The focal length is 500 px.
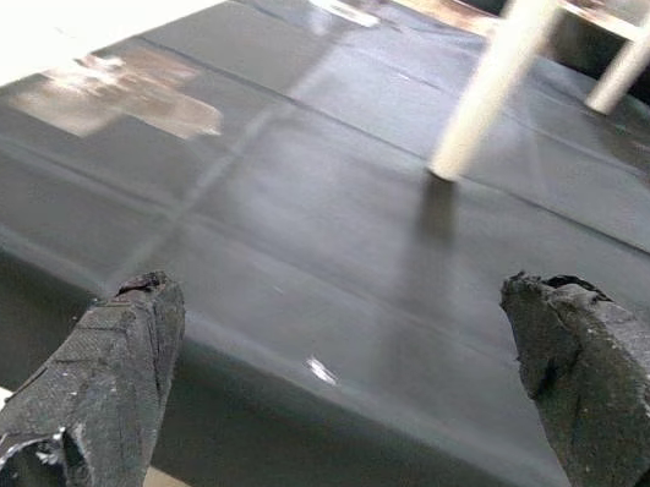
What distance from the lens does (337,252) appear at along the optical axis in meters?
0.288

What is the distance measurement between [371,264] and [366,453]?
11.3 centimetres

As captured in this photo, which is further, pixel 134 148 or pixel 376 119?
pixel 376 119

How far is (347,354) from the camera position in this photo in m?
0.233

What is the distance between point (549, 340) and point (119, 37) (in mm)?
424

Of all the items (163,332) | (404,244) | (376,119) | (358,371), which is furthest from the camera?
(376,119)

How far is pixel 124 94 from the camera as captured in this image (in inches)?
13.35

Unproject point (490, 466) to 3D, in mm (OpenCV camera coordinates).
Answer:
(69, 93, 213)

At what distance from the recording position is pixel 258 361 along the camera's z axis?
0.213 metres

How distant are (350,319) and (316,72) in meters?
0.315

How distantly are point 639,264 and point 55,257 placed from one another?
0.416 m

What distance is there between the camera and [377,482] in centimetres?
20.7

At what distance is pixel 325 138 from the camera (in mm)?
389

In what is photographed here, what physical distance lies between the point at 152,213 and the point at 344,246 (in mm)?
109

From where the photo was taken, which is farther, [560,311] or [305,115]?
[305,115]

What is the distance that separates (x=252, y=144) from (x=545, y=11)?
0.658 feet

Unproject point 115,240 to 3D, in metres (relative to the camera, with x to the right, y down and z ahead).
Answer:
(-0.101, -0.001, 0.238)

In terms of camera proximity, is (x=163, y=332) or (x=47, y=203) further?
(x=47, y=203)

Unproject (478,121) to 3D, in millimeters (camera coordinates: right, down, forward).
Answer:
(110, -88, 365)

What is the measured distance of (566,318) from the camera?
0.084m

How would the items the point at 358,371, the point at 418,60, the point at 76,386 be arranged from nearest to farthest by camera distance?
1. the point at 76,386
2. the point at 358,371
3. the point at 418,60

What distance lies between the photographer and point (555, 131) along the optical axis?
59.2 centimetres

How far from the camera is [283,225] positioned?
29.0cm
